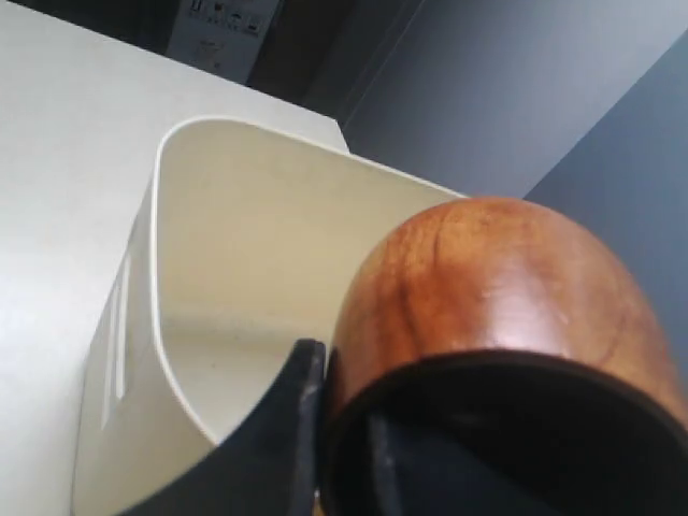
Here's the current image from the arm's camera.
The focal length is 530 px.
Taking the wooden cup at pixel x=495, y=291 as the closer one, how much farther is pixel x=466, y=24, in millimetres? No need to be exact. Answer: 921mm
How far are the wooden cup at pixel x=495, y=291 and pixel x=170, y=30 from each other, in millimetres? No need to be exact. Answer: 1281mm
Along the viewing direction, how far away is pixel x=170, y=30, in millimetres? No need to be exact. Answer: 1203mm
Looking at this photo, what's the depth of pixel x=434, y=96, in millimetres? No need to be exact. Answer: 1051mm
